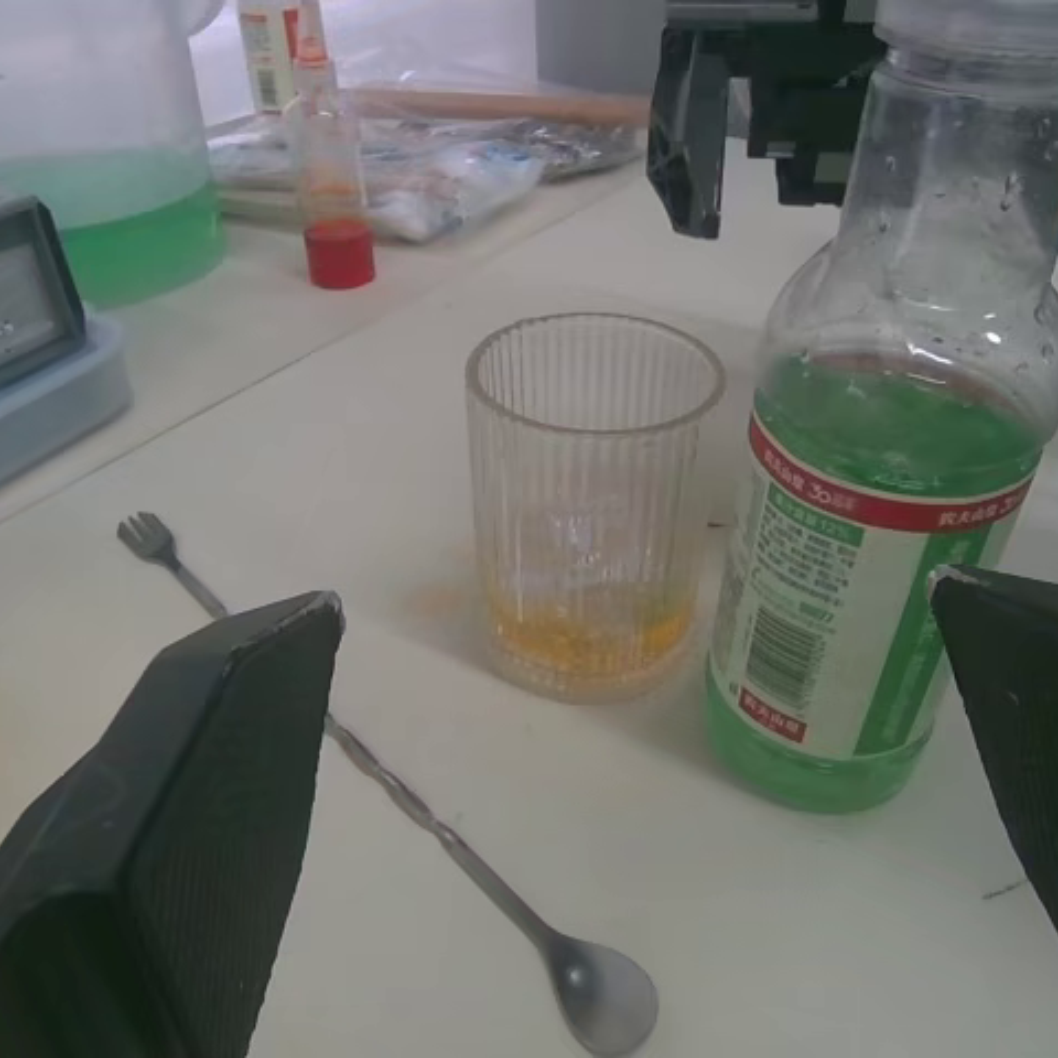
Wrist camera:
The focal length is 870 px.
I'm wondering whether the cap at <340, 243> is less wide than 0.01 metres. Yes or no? no
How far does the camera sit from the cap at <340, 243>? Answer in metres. around 0.479 metres
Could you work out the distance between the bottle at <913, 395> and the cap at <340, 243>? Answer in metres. around 0.388 metres
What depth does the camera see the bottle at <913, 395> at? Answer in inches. around 6.6 inches
